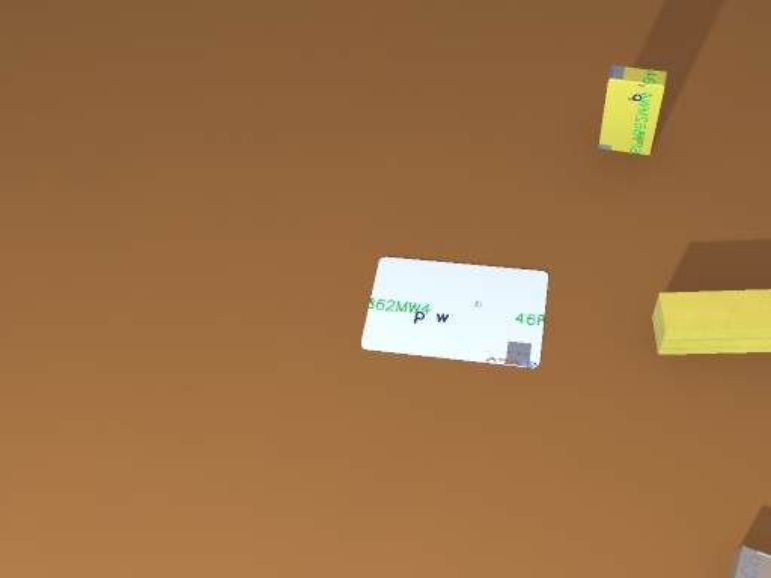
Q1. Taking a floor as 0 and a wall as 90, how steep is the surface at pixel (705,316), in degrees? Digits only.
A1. 0

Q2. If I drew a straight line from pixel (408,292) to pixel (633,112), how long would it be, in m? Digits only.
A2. 0.147

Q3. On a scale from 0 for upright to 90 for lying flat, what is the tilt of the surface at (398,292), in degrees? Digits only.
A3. 90

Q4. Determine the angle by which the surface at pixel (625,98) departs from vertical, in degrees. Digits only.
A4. 0

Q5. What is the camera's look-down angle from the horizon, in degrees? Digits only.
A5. 57

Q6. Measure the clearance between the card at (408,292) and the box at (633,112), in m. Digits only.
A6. 0.086

